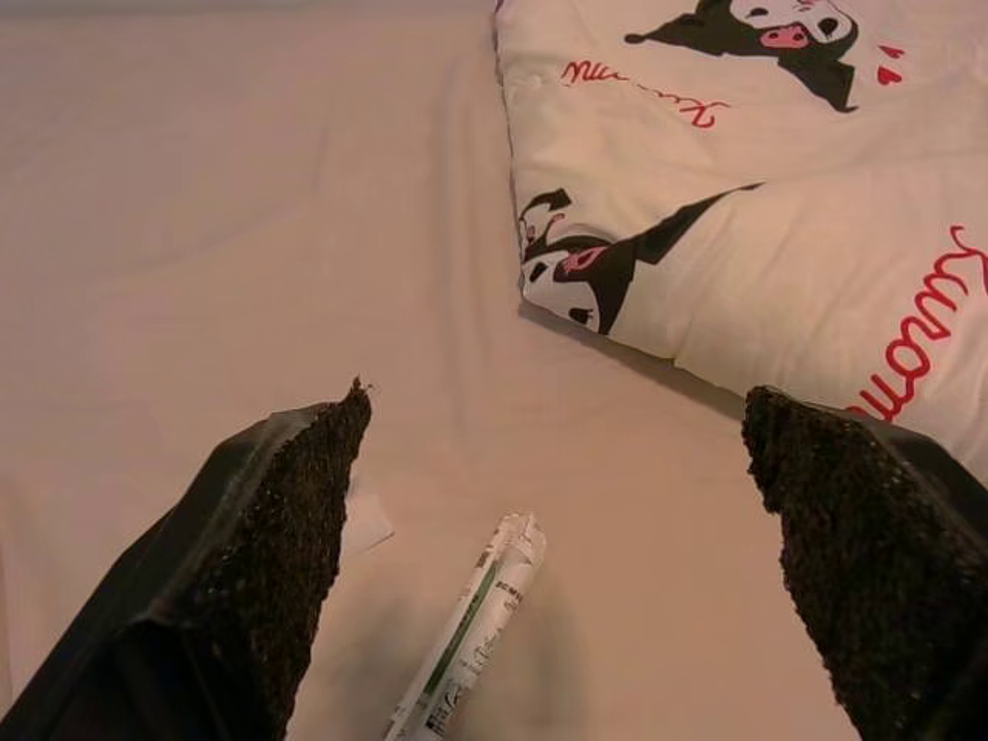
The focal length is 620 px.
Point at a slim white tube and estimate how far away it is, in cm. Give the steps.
Position in the image: (471, 624)
Edges: (448, 622), (491, 646)
Size in pixels = √((491 − 448)² + (646 − 622)²) = 49 px
True size ≈ 2.5 cm
Distance = focal length × true size ÷ size in pixels = 620 × 2.5 ÷ 49 = 31.6 cm
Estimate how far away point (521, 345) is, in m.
0.428
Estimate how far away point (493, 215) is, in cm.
51.0
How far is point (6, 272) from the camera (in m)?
0.485
